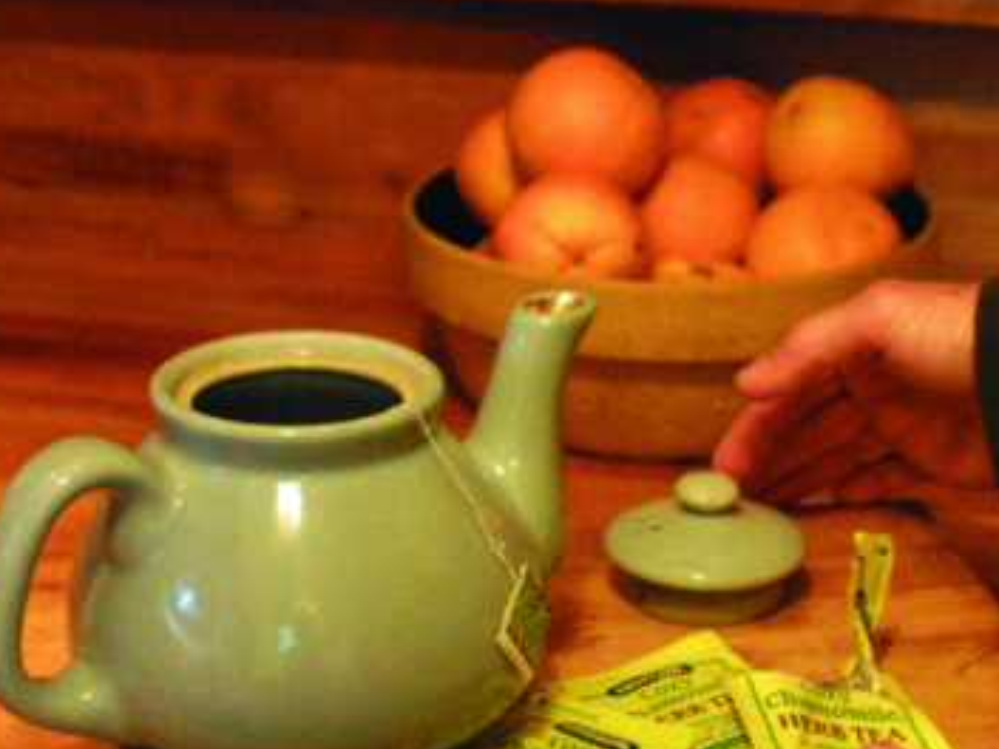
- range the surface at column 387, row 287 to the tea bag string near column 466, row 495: 57.1 cm.
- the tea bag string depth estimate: 96.4 cm.
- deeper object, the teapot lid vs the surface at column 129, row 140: The surface at column 129, row 140.
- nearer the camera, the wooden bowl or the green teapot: The green teapot.
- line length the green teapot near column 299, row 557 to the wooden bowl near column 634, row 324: 33.1 cm.
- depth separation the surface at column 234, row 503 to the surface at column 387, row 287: 59.1 cm.
